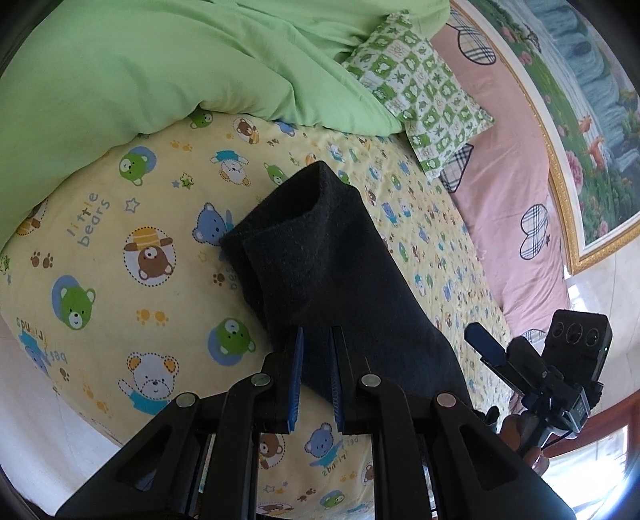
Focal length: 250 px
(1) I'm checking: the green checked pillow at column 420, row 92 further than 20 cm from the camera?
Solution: Yep
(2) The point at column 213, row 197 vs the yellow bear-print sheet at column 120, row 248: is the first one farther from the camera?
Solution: Yep
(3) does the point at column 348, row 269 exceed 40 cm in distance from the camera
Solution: Nope
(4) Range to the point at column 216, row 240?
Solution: 14.1 cm
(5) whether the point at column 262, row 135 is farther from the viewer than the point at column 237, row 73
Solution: Yep
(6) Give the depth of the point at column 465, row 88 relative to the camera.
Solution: 41.1 cm
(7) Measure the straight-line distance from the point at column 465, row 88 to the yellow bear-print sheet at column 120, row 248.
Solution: 72.9 cm
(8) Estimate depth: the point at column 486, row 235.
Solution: 61.1 cm
